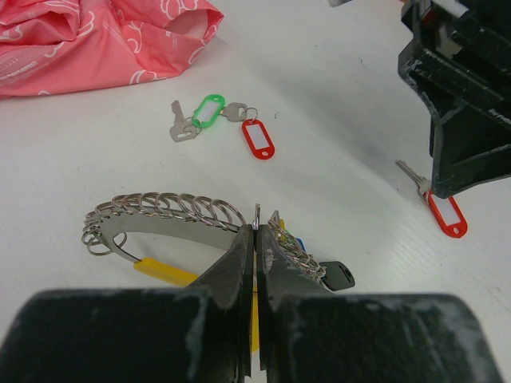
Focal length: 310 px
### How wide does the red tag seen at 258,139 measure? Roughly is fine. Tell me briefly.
Somewhere near 21 millimeters.

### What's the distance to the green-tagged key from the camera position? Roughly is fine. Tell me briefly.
Approximately 312 millimeters.

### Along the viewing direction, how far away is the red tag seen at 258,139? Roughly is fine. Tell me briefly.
Estimated at 295 millimeters.

